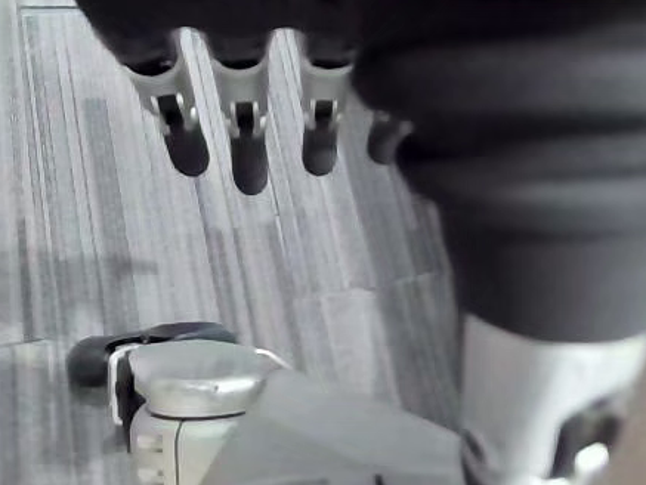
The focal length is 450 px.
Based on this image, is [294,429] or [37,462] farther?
[37,462]

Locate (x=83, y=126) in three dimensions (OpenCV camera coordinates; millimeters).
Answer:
(-316, -154, 563)

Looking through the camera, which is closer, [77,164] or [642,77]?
[642,77]

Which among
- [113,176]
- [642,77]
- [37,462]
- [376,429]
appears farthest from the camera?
[113,176]

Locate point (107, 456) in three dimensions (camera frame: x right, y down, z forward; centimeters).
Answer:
(-24.2, 23.9, 48.1)

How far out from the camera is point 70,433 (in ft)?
1.563

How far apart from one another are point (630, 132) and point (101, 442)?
0.567 m

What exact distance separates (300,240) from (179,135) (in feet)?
1.568

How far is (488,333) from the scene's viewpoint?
66 mm

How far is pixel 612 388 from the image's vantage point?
0.066 m

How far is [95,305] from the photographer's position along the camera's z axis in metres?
0.516

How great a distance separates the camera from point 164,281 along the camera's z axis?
21.73 inches

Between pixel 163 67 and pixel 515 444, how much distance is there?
0.435 ft

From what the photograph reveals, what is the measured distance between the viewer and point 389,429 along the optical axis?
164 millimetres

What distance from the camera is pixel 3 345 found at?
478 mm

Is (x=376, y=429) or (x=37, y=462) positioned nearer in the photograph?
(x=376, y=429)

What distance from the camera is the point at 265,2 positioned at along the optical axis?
71 millimetres

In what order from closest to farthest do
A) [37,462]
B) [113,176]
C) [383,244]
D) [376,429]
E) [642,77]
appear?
[642,77] < [376,429] < [37,462] < [113,176] < [383,244]

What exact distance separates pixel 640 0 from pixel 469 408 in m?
0.060

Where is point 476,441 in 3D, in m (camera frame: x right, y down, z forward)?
(0.026, 0.034, 0.079)

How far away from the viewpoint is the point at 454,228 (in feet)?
0.204

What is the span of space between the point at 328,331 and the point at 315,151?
0.437 metres

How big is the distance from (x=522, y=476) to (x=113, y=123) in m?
0.622
